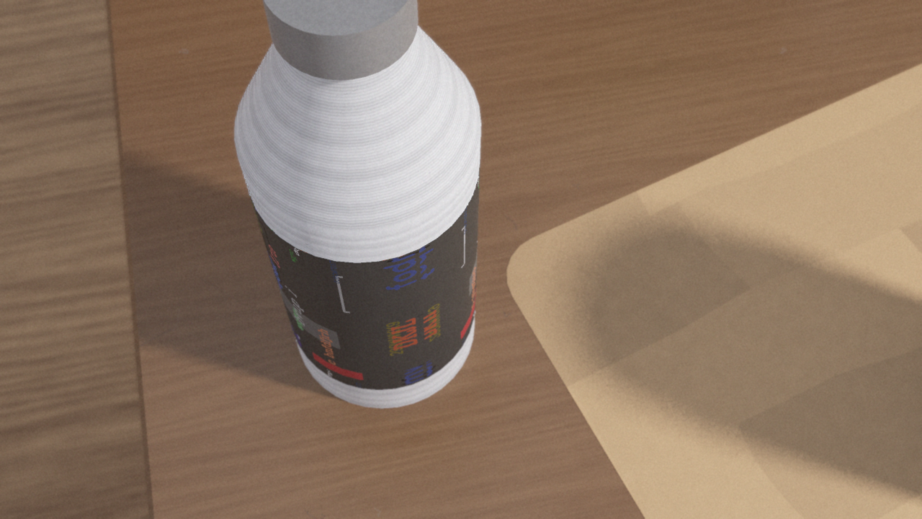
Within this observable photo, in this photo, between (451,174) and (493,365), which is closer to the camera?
(451,174)

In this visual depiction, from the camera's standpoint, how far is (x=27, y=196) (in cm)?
117.4

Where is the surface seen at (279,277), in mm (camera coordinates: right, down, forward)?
(-47, 5, 276)

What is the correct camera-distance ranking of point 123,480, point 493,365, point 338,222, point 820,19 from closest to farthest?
1. point 338,222
2. point 493,365
3. point 820,19
4. point 123,480

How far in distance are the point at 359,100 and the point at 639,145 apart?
0.18 metres

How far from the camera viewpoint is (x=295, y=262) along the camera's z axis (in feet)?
0.83

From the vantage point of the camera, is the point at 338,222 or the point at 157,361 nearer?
the point at 338,222

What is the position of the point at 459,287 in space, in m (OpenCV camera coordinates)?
(0.000, 0.008, 0.281)

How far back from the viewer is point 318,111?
21.5 centimetres

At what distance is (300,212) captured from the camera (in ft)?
0.75

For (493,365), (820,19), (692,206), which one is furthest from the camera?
(820,19)

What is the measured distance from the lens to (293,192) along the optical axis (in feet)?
0.75

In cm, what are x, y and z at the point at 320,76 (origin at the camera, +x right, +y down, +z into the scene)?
(-2.7, -3.6, 20.6)

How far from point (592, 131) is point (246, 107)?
0.554 ft

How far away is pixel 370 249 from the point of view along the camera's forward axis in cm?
23.8

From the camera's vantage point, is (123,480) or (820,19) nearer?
(820,19)

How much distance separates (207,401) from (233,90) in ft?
0.39

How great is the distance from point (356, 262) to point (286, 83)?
4.7 centimetres

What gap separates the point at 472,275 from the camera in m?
0.29

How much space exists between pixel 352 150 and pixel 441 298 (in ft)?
0.22

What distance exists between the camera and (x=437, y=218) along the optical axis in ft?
0.79

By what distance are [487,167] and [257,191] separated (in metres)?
0.14

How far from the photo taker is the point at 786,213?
14.09 inches
